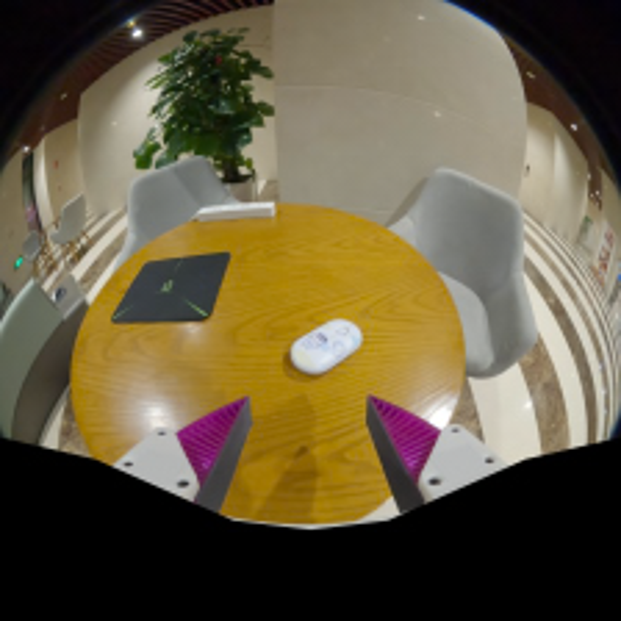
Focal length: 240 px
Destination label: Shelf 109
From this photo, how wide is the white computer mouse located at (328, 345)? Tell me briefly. About 52 millimeters.
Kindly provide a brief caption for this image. Gripper above a table in an indoor seating area
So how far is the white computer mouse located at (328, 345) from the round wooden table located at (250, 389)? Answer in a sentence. I'd say 116 millimeters.
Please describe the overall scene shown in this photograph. A gripper with two magenta-lined fingers is positioned over a round wooden table that holds a white mouse, a dark mat and a flat white object. Grey chairs stand around the table, and a leafy green plant is visible behind it. The setting is an indoor area with pale walls and a striped floor.
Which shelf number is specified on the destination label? The destination label specifies shelf 109.
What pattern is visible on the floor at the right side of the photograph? The floor bears alternating curved stripes of brown and cream.
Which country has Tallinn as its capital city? Tallinn is the capital city of Estonia.
